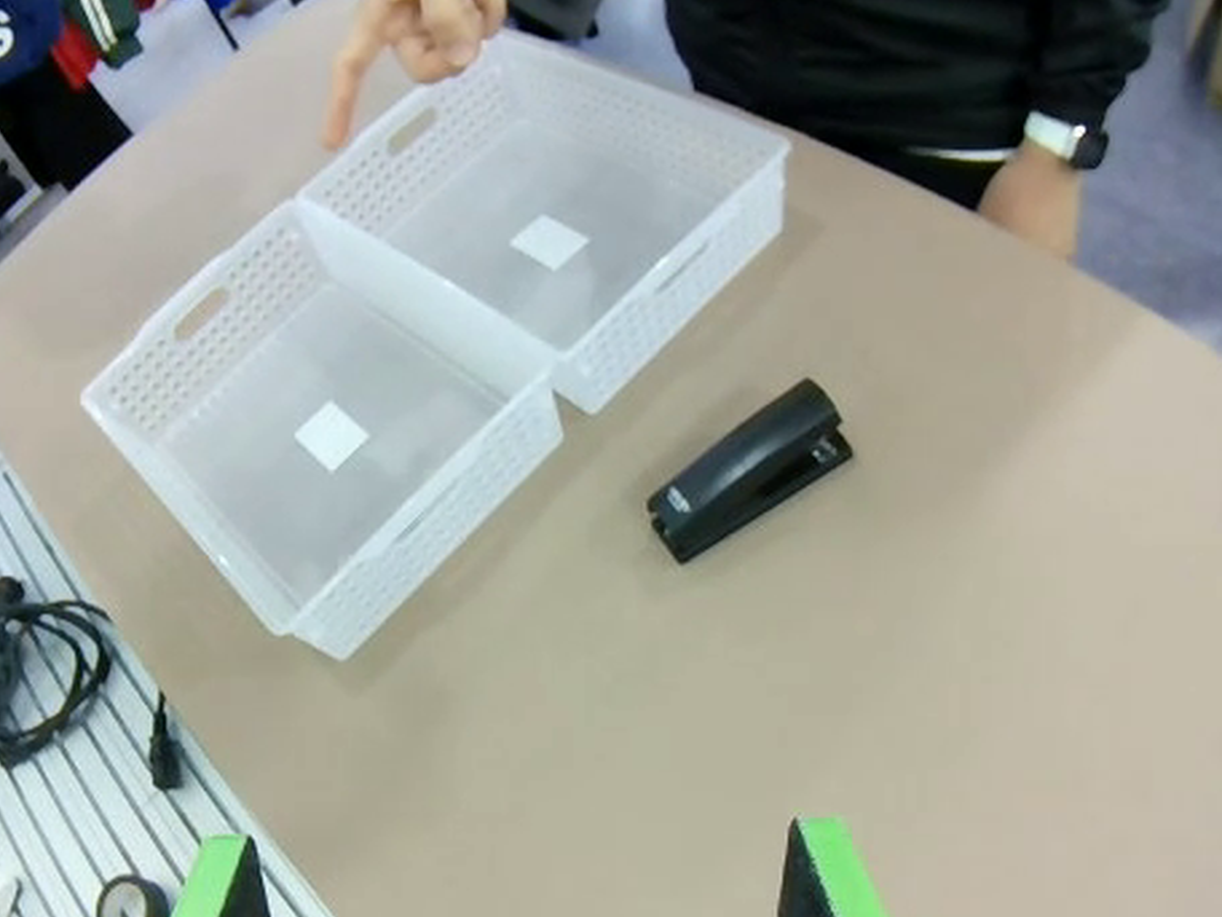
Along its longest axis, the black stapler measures 0.116 m.
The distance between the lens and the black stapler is 0.493 m.
